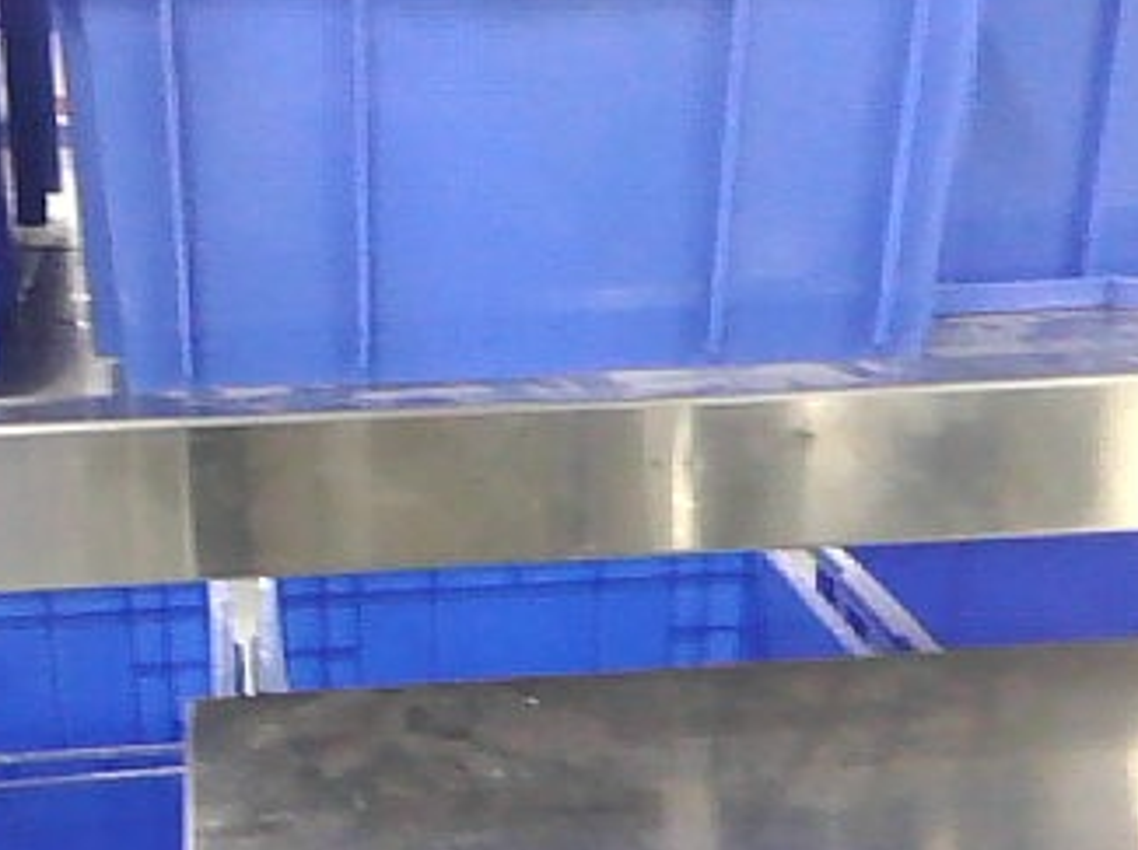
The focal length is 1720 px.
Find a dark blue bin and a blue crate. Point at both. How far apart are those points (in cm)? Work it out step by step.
Dark blue bin: pixel (691, 610), depth ≈ 128.7 cm
Blue crate: pixel (404, 138), depth ≈ 63.1 cm
Difference in the image plane ≈ 28.3 cm
Depth difference = 128.7 - 63.1 = 65.6 cm
Total distance = √(difference in the image plane² + depth difference²) = √(28.3² + 65.6²) = 71.4 cm
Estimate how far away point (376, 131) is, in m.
0.630
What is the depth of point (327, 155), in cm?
63.3
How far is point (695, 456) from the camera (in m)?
0.600
